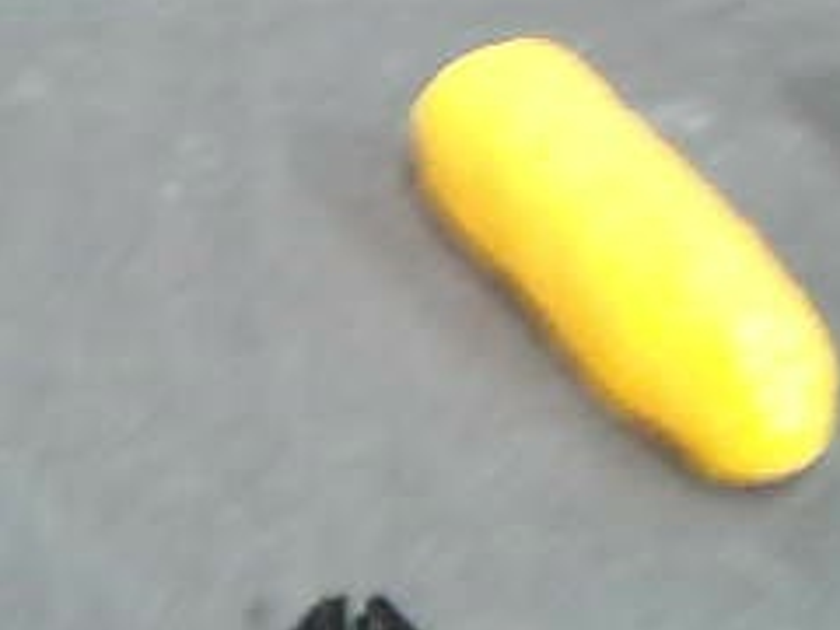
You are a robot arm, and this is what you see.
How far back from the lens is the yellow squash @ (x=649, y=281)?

0.317 m

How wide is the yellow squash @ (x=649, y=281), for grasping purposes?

0.045 m

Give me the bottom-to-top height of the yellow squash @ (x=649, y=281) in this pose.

0.037 m

